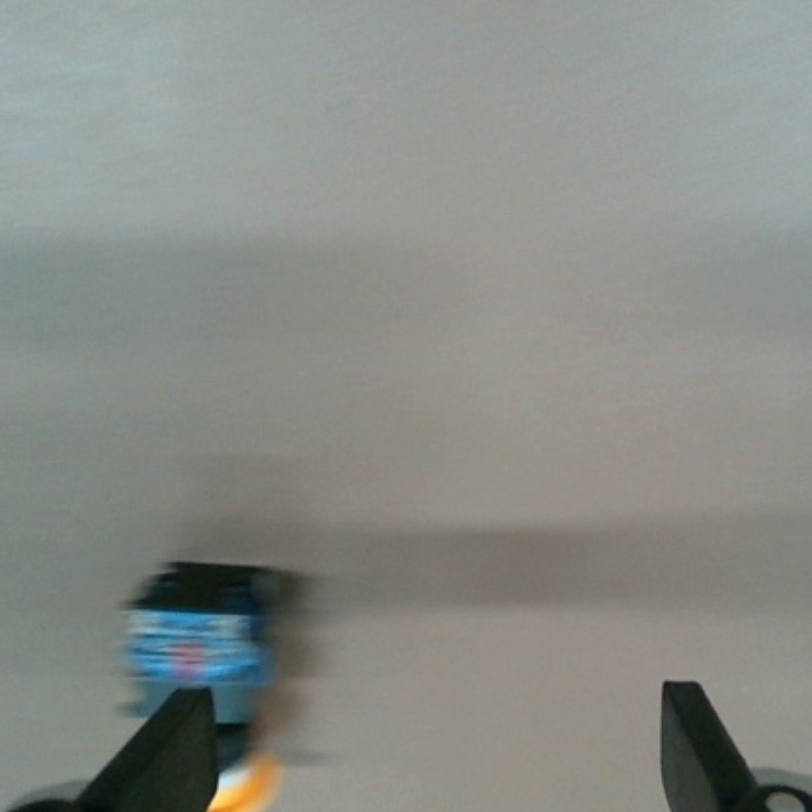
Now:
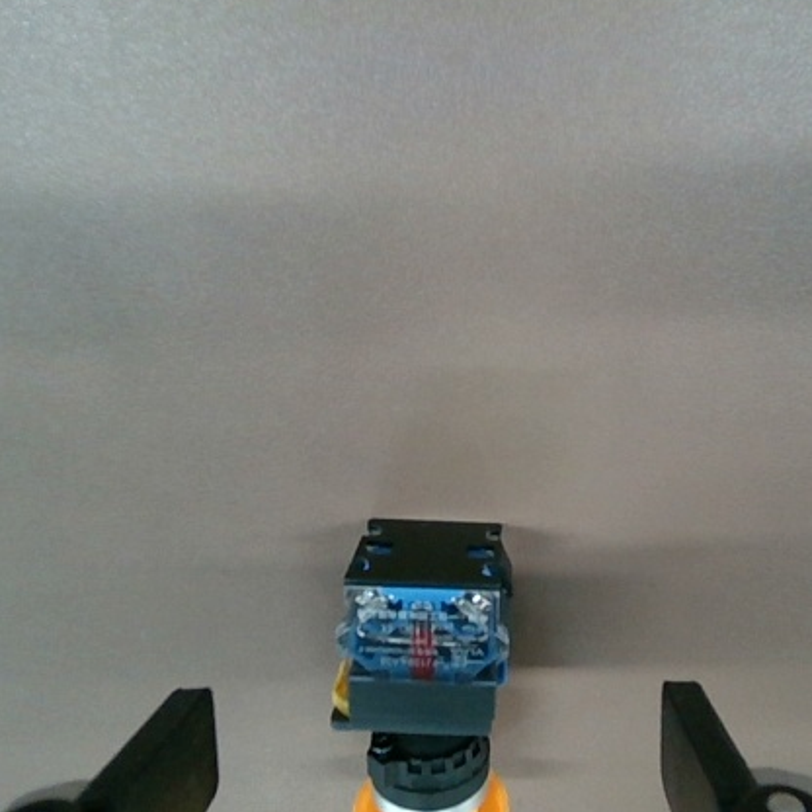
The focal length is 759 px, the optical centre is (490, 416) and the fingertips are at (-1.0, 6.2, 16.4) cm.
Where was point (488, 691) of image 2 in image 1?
[237, 689]
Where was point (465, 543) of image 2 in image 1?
[229, 581]
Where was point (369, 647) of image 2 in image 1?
[145, 655]
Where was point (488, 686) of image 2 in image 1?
[243, 685]
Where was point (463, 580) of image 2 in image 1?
[223, 608]
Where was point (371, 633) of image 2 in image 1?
[147, 645]
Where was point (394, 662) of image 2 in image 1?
[165, 666]
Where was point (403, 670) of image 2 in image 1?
[171, 672]
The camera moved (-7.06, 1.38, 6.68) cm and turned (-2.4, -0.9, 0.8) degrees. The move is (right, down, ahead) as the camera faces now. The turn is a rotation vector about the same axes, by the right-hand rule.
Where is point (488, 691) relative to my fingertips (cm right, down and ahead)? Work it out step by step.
In image 1: (237, 689)
Lens distortion: small
With the camera's turn undone = (237, 689) rotated by (2.4, 0.9, -0.8) degrees = (257, 656)
Parallax in x = 257 - 488 = -231 px
Pixels from centre = 257 - 490 = -233 px
Depth = (focal length * move right - pixels from centre * move ahead) / parallax = (759 * (-7.06) - (-233) * 6.68) / (-231) = (-5358.54 - (-1556.44)) / (-231) = -3802.1 / (-231) = 16.5 cm
Right of the camera = (x - centre x) * depth / focal length = (488 - 490) * 16.5 / 759 = 0.0 cm
Down from the camera = (y - centre y) * depth / focal length = (691 - 416) * 16.5 / 759 = 6.0 cm
Offset = (right, down, depth) - fingertips = (0.0, 6.0, 16.5) - (-1.0, 6.2, 16.4) = (1.0, -0.2, 0.1) cm
Between the fingers? yes
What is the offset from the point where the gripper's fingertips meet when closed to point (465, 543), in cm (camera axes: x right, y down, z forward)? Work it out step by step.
In image 1: (229, 581)
Lens distortion: small
With the camera's turn undone = (229, 581) rotated by (2.4, 0.9, -0.8) degrees = (246, 551)
Parallax in x = 246 - 465 = -219 px
Pixels from centre = 246 - 490 = -244 px
Depth = (focal length * move right - pixels from centre * move ahead) / parallax = (759 * (-7.06) - (-244) * 6.68) / (-219) = (-5358.54 - (-1629.92)) / (-219) = -3728.62 / (-219) = 17.0 cm
Right of the camera = (x - centre x) * depth / focal length = (465 - 490) * 17.0 / 759 = -0.6 cm
Down from the camera = (y - centre y) * depth / focal length = (543 - 416) * 17.0 / 759 = 2.8 cm
Offset = (right, down, depth) - fingertips = (-0.6, 2.8, 17.0) - (-1.0, 6.2, 16.4) = (0.4, -3.4, 0.6) cm
Between the fingers? no
